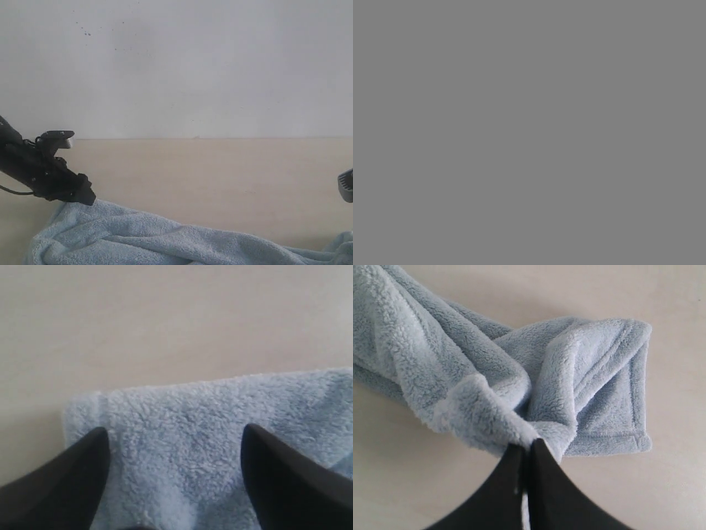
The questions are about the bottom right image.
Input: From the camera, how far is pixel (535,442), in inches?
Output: It's about 4.4 inches away.
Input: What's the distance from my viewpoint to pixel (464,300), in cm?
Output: Depth: 26.5 centimetres.
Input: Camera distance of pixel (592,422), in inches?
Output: 10.0 inches from the camera.
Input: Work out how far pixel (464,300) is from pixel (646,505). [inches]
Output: Around 11.0 inches.
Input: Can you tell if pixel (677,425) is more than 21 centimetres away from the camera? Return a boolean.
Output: True
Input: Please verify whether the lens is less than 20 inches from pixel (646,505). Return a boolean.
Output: True
